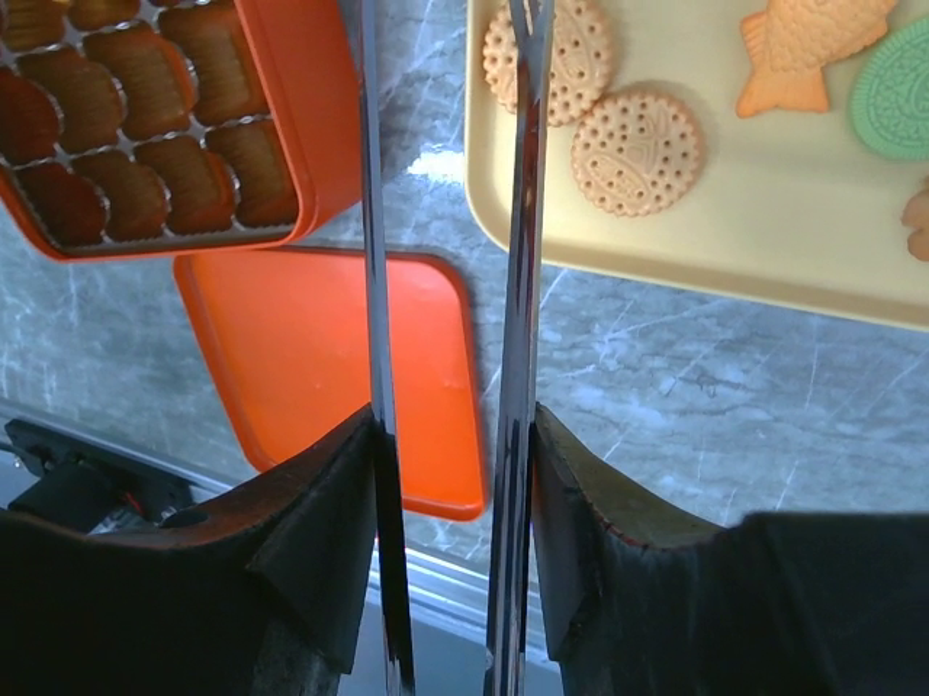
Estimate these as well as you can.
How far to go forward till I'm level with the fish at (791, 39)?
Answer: Still 108 mm.
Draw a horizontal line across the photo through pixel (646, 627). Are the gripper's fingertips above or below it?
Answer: The gripper's fingertips appear above pixel (646, 627) in the photo.
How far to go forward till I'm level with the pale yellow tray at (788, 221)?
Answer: Still 97 mm.
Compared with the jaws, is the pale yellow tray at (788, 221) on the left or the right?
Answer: It's right for the pale yellow tray at (788, 221).
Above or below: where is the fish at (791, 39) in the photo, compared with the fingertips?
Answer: The fish at (791, 39) appears above the fingertips in the photo.
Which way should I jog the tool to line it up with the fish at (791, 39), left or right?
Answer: Hmm, right.
